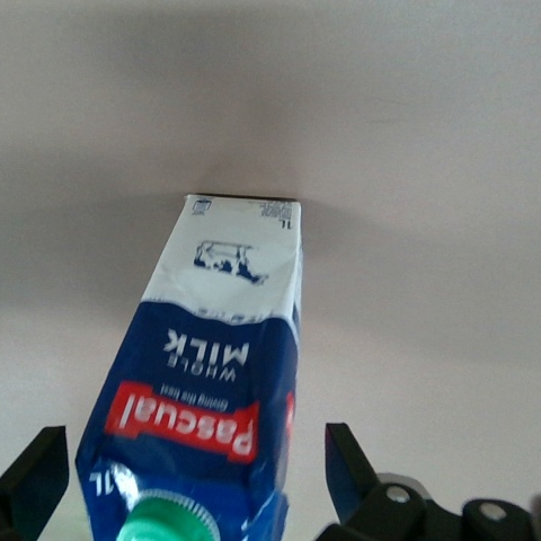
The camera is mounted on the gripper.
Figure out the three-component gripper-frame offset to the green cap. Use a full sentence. To bring the fingertips to the green cap, the gripper must move 0.5in to the left, 0.8in down and 0.9in back.
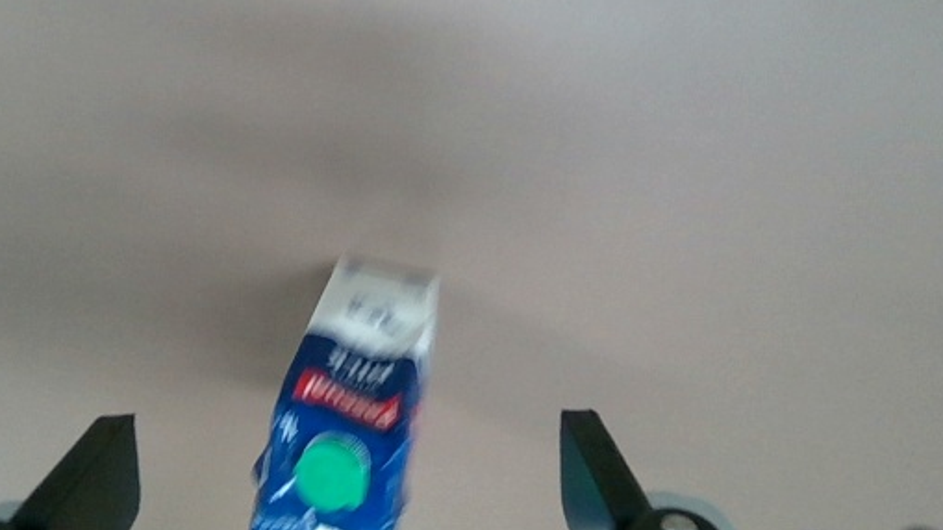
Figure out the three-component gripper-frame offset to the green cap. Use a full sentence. To bring the fingertips to the green cap, the gripper must move 0.8in to the left, 4.8in down and 7.4in forward.
